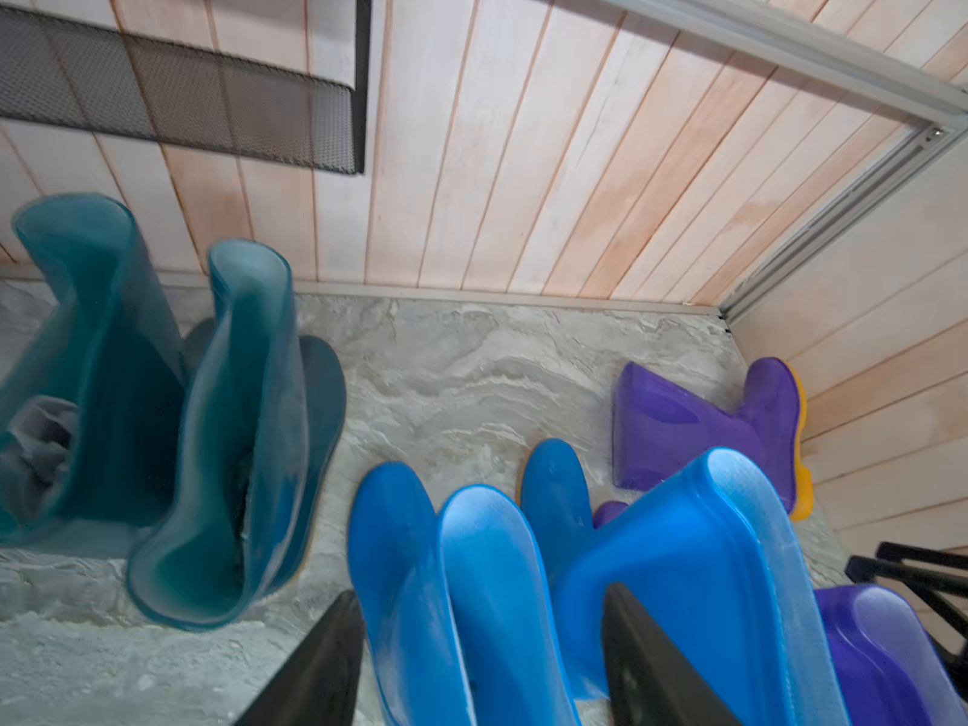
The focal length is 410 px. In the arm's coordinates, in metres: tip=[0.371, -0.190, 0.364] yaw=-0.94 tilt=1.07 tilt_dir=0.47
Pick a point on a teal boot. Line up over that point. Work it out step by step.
Teal boot: pixel (89, 377)
Where the gripper would land: (376, 642)
Gap right in the image ≈ -0.147 m
Gap up in the image ≈ 0.080 m
Image right, in the arm's axes = (cos(yaw), sin(yaw)) = (cos(-0.94), sin(-0.94)) = (0.590, -0.808)
Image up, in the arm's axes = (-sin(yaw), cos(yaw)) = (0.808, 0.590)
Move = gap right · image right + gap up · image up = -0.147 · (0.590, -0.808) + 0.080 · (0.808, 0.590) = (-0.022, 0.166) m
Target = tip + move = (0.371, -0.190) + (-0.022, 0.166) = (0.349, -0.024) m
Distance to move = √((-0.022)² + 0.166²) = 0.167 m
Already lined up (within 0.02 m)? 0.167 ≥ 0.02, so no
